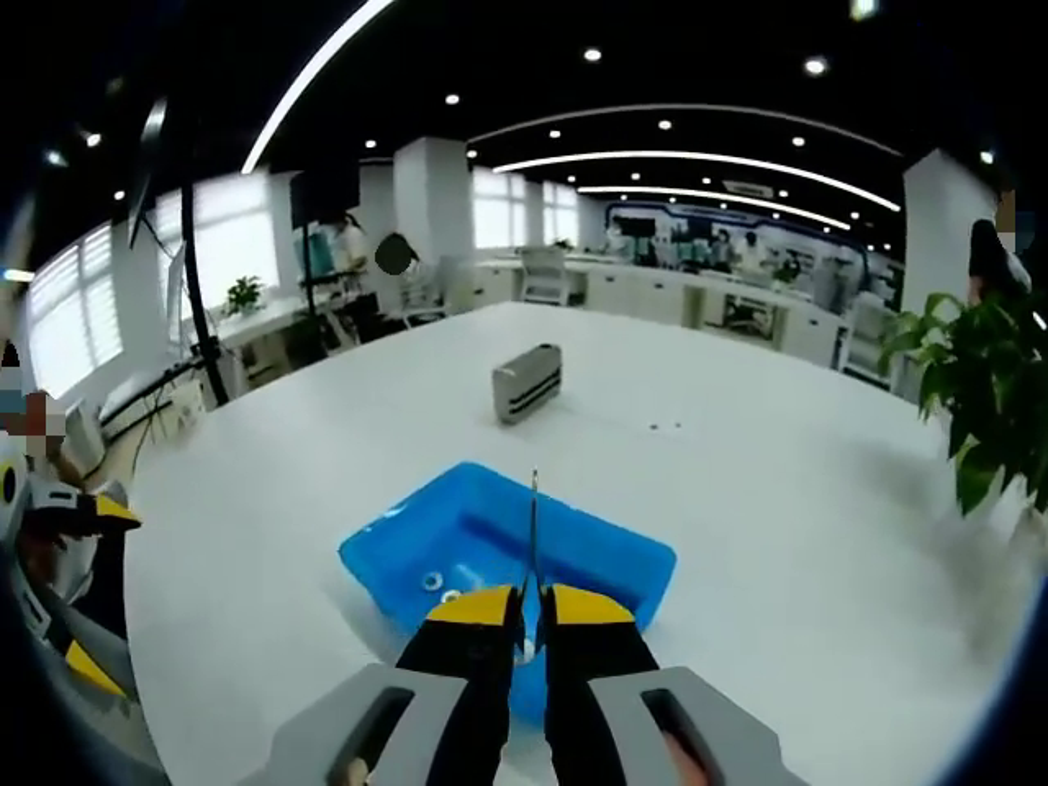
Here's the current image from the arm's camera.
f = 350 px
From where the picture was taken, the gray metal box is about 40.0 centimeters away.
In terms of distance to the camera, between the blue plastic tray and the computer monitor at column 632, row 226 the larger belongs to the computer monitor.
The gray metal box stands 7.0 centimeters high.
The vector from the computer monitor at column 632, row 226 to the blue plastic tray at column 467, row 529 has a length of 559.4 centimeters.
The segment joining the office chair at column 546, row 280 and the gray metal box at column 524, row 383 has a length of 264.7 centimeters.
